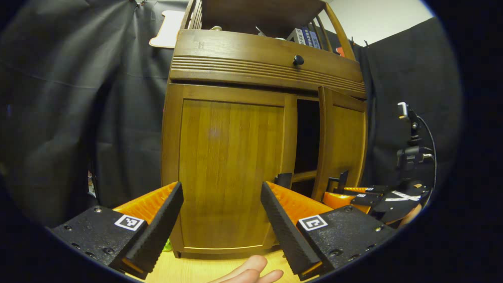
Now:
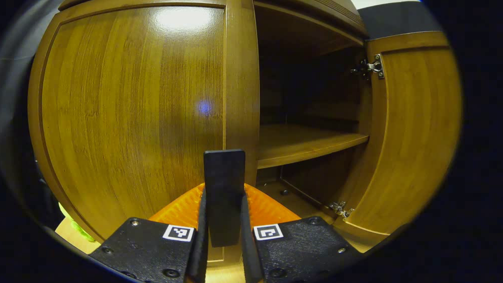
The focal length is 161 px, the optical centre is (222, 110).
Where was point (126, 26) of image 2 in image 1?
[238, 116]
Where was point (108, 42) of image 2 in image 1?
[229, 125]
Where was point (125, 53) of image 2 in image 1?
[240, 133]
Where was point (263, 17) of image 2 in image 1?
[300, 101]
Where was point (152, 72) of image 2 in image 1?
[254, 144]
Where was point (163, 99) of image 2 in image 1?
[258, 156]
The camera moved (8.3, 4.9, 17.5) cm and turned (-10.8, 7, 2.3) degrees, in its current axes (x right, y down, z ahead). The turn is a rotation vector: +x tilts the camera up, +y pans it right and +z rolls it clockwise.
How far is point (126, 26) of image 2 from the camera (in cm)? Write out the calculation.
Same point in image 1: (238, 116)
Lens distortion: too large to triangulate
Estimated depth ≈ 11.2 cm
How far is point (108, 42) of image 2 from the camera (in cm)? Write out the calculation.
Same point in image 1: (229, 125)
Lens distortion: too large to triangulate
Estimated depth ≈ 11.0 cm
